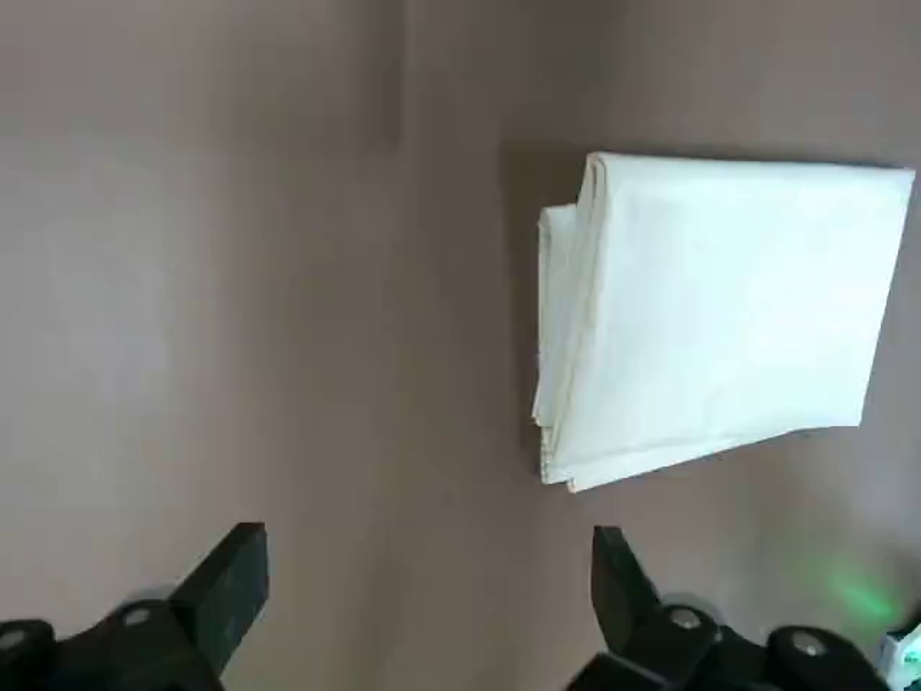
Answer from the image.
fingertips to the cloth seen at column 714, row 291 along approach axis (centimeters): 31
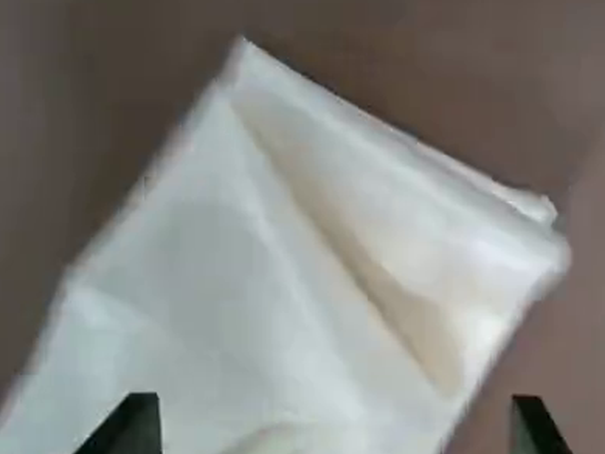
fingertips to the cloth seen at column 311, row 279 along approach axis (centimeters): 15
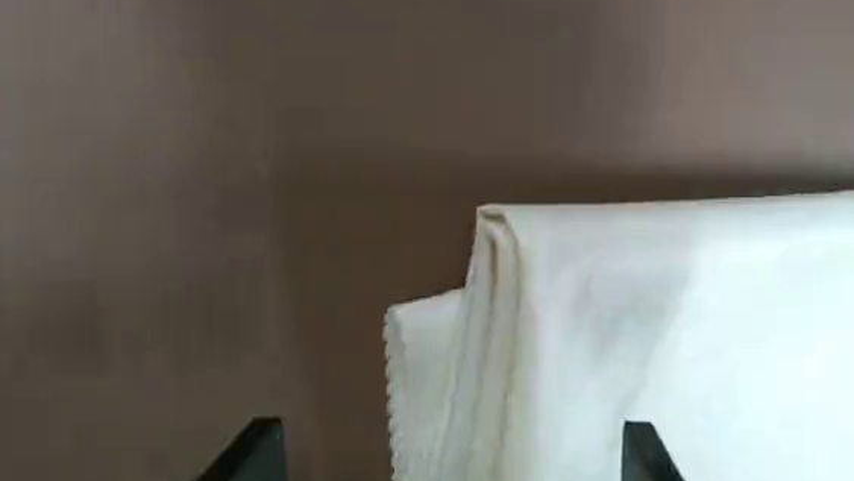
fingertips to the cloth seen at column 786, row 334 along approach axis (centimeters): 9
